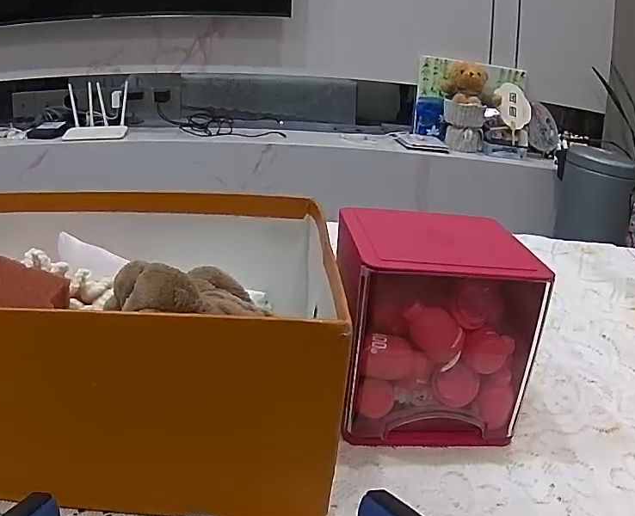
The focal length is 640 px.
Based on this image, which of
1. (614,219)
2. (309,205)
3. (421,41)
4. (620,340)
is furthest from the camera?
(421,41)

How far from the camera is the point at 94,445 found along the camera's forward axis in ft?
0.962

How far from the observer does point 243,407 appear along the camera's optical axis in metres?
0.289

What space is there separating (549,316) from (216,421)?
427 mm

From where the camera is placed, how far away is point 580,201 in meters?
1.862

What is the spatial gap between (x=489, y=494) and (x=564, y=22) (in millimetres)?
2137

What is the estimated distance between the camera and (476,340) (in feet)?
1.262

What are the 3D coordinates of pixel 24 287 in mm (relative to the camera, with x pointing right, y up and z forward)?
(-179, -15, 366)

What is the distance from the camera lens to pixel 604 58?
2139 millimetres

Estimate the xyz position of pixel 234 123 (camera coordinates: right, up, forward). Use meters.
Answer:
(-0.268, 0.456, 2.125)

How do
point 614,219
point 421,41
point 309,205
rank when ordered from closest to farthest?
1. point 309,205
2. point 614,219
3. point 421,41

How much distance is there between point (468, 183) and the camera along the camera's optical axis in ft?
6.556

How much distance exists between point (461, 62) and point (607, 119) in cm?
63.0

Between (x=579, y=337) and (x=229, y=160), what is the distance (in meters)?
1.487

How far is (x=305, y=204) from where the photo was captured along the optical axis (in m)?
0.471

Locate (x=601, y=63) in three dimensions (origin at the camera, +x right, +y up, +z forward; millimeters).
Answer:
(1063, 738, 2144)

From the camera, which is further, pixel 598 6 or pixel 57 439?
pixel 598 6

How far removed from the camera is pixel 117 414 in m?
0.287

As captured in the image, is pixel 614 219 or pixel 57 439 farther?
pixel 614 219

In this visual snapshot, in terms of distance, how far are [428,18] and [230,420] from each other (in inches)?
79.33

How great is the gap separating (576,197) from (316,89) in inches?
36.24

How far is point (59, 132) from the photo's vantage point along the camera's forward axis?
1930 mm
